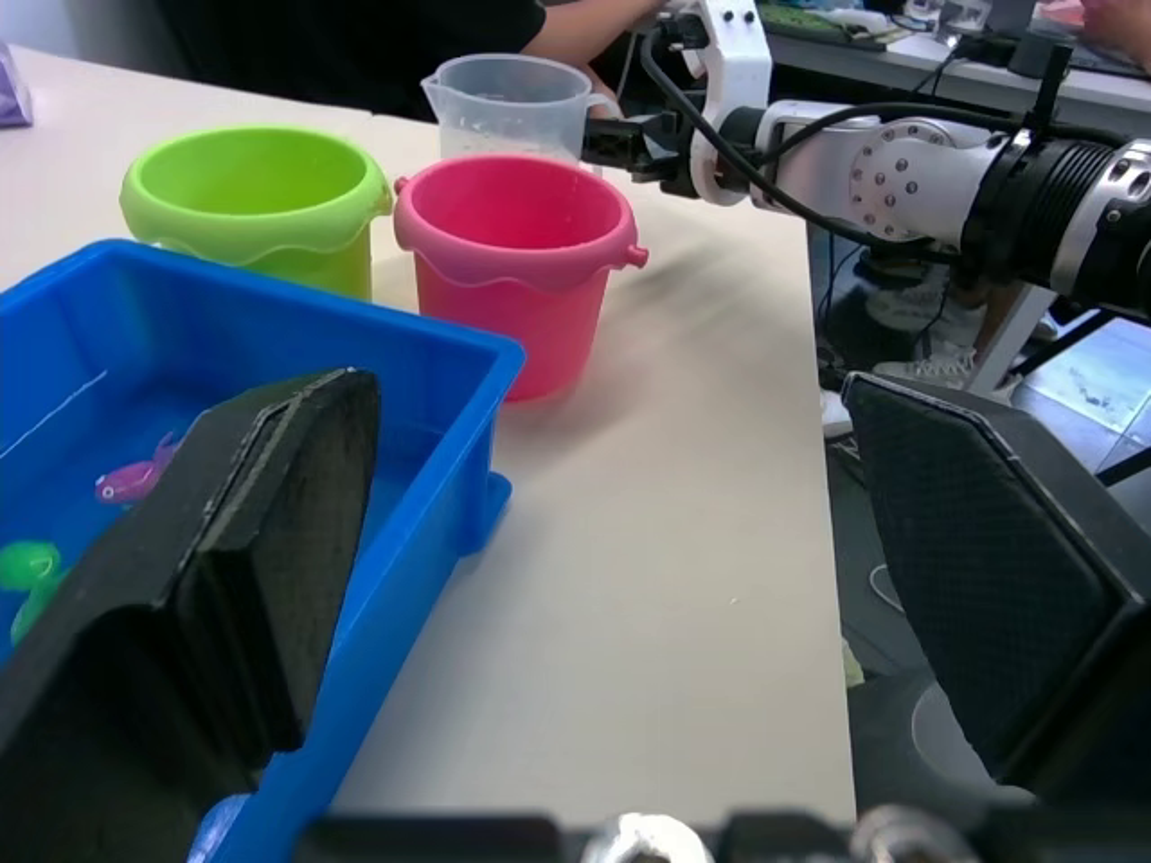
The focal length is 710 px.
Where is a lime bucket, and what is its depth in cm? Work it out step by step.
Location: (182, 189)
Edge pixels: (134, 162), (367, 223)
Apparent span = sqrt((367 - 134)^2 + (223 - 162)^2) = 241 px
True span: about 11.1 cm
Depth = focal length * true span / apparent span = 710 * 11.1 / 241 = 32.7 cm
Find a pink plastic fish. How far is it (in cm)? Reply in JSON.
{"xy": [130, 484], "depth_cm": 27.2}
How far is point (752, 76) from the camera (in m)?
0.413
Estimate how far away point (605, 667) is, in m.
0.258
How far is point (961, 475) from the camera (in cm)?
7.2
